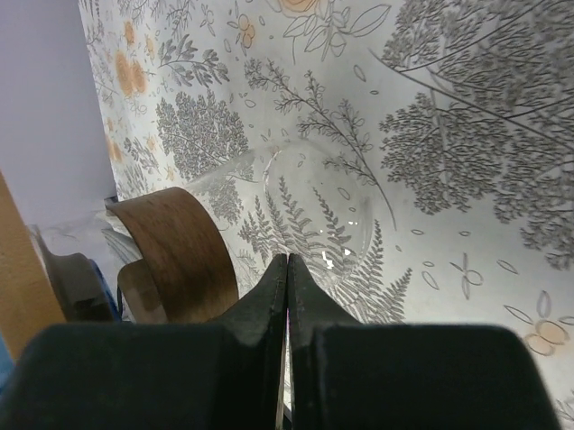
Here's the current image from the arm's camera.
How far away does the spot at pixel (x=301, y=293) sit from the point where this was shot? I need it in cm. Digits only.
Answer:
9.7
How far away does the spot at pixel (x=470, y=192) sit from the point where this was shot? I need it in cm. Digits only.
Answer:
13.5
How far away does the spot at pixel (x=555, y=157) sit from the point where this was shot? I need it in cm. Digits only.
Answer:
11.1
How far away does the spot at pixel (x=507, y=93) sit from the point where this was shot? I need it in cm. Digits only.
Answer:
11.5
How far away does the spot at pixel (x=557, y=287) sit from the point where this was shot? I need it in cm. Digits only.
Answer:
12.2
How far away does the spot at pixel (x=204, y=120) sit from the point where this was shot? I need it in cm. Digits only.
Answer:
27.3
